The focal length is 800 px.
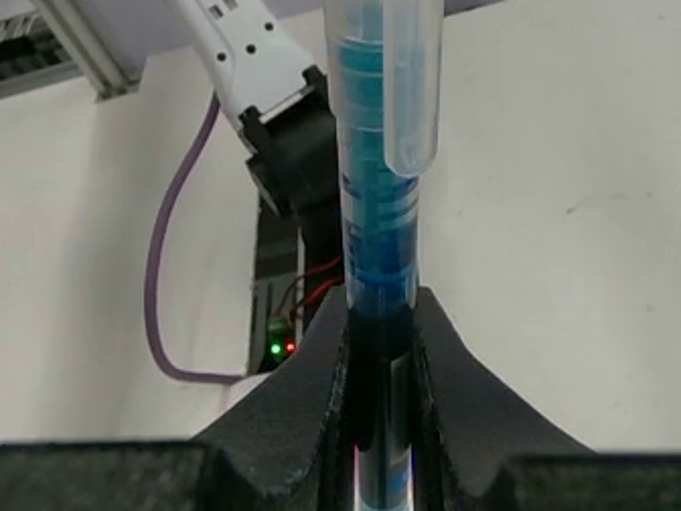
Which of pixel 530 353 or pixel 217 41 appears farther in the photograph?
pixel 530 353

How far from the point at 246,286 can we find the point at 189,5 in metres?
0.23

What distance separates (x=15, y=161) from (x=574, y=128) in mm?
558

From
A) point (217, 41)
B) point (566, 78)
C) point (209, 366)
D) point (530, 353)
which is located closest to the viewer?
point (217, 41)

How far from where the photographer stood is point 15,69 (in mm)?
1122

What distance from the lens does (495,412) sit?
8.6 cm

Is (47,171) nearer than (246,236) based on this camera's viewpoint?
No

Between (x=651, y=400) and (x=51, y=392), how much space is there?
0.43 m

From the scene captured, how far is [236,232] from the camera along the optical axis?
2.156 ft

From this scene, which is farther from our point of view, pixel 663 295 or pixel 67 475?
pixel 663 295

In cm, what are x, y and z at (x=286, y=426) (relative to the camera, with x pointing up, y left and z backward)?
(-1.7, 0.5, -8.4)

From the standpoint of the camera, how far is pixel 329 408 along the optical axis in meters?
0.09

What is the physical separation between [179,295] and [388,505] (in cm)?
51.5

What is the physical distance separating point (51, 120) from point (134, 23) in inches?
5.58

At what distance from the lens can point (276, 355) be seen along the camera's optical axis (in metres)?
0.57

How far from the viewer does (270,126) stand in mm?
493

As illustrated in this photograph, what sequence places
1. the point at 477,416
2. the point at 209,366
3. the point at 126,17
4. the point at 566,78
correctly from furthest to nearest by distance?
the point at 126,17, the point at 566,78, the point at 209,366, the point at 477,416

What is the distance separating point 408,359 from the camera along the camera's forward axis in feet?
0.39

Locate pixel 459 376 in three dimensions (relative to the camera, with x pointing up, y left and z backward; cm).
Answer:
(-1.5, -1.5, -9.8)

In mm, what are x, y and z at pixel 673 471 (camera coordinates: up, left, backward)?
(-9, -14, -33)

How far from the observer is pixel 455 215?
23.43 inches

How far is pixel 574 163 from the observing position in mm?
585

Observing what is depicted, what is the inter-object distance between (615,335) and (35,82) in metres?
0.71
